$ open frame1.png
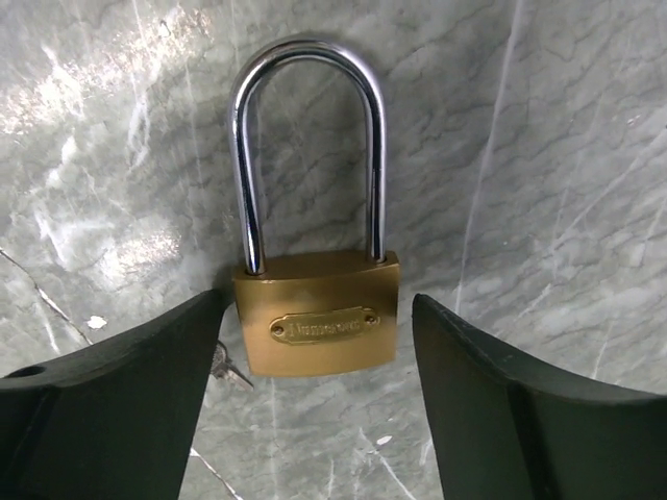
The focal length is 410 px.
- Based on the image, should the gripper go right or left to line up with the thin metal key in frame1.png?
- left
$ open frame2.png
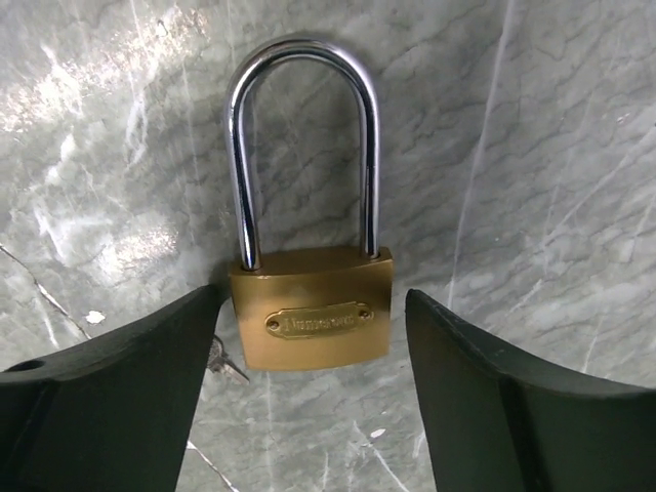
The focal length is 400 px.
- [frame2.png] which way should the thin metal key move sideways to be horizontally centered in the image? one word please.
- right
